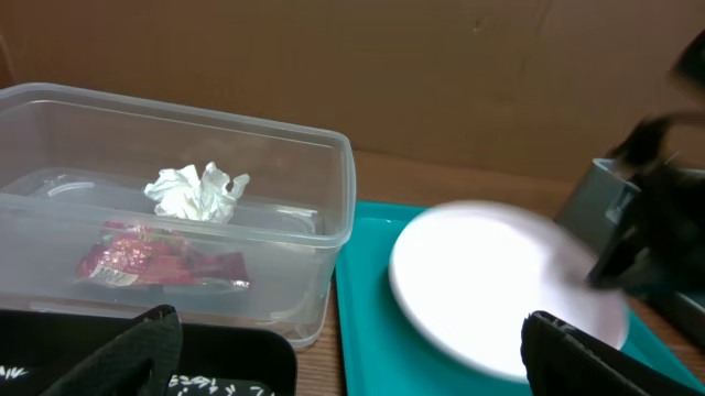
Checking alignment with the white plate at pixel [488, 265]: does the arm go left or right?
right
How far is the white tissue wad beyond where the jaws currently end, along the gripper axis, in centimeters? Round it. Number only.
22
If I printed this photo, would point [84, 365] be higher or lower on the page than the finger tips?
lower
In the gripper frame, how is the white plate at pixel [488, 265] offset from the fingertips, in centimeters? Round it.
right by 14; down by 15; forward by 23
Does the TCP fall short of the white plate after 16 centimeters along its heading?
yes
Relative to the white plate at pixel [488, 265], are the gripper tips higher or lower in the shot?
lower
